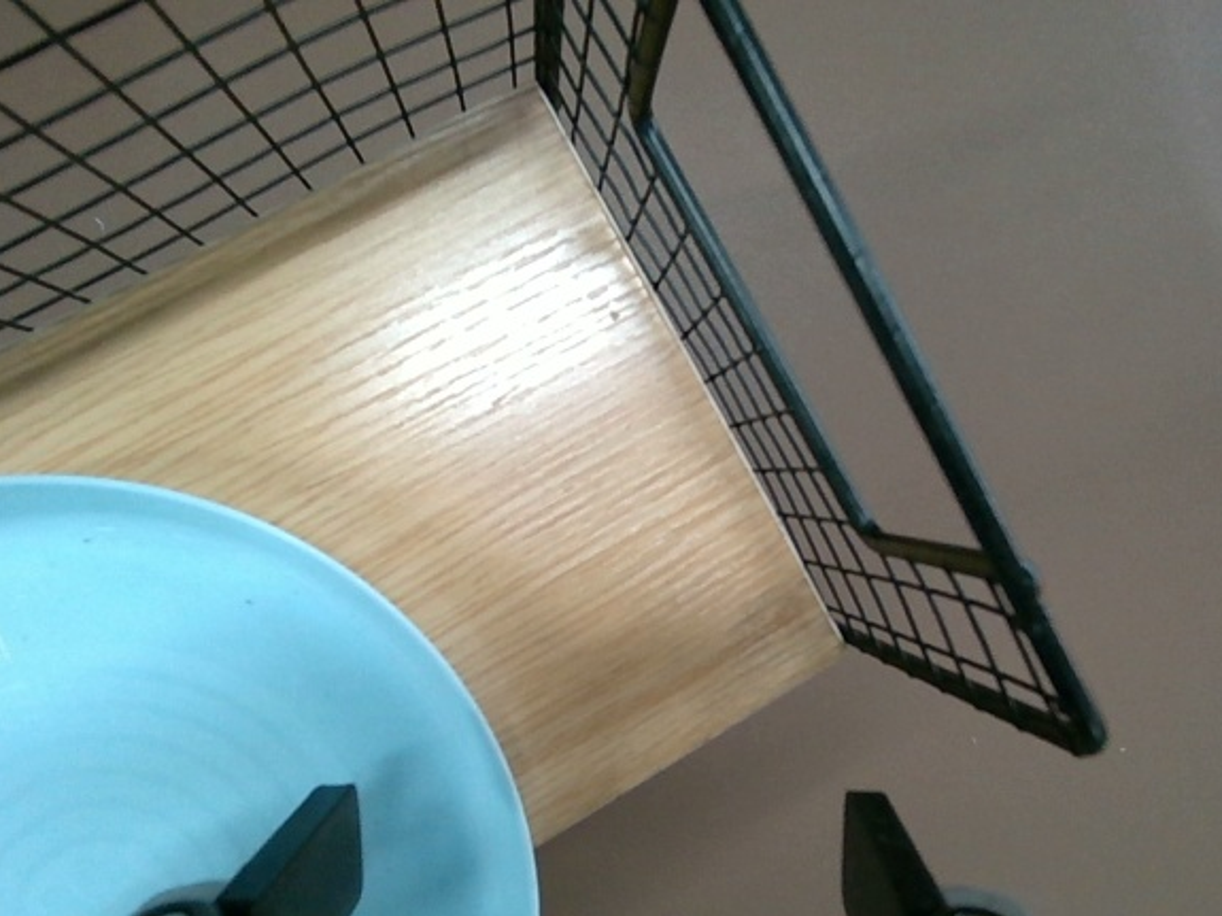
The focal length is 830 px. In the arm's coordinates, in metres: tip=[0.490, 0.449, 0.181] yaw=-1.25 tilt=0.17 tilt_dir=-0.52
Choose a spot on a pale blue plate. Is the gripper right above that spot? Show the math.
Pale blue plate: at (211, 744)
Where the gripper would land: (601, 766)
Error right in the image: about -0.084 m
Error up in the image: about 0.012 m
Image right, in the arm's axes = (cos(yaw), sin(yaw)) = (cos(-1.25), sin(-1.25)) = (0.315, -0.949)
Image up, in the arm's axes = (-sin(yaw), cos(yaw)) = (0.949, 0.315)
Move = error right * image right + error up * image up = -0.084 * (0.315, -0.949) + 0.012 * (0.949, 0.315) = (-0.015, 0.083) m
Target = tip + move = (0.490, 0.449) + (-0.015, 0.083) = (0.475, 0.532) m
Distance to move = sqrt((-0.015)^2 + 0.083^2) = 0.084 m
Lined up (within 0.02 m)? 0.084 >= 0.02, so no
